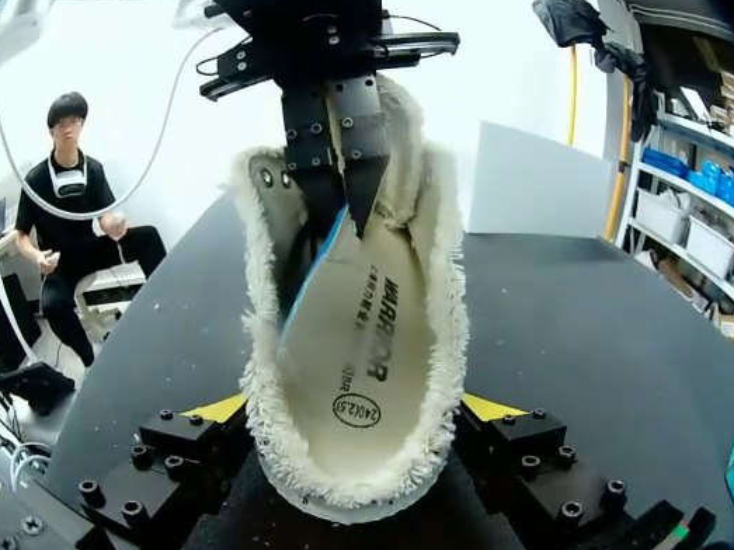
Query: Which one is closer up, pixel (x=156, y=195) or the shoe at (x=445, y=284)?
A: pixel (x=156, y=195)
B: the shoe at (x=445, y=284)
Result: B
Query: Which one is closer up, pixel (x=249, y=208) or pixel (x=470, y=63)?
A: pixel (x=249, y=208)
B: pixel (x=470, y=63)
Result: A
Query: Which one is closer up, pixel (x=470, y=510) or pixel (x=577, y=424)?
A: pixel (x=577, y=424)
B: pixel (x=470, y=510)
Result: B
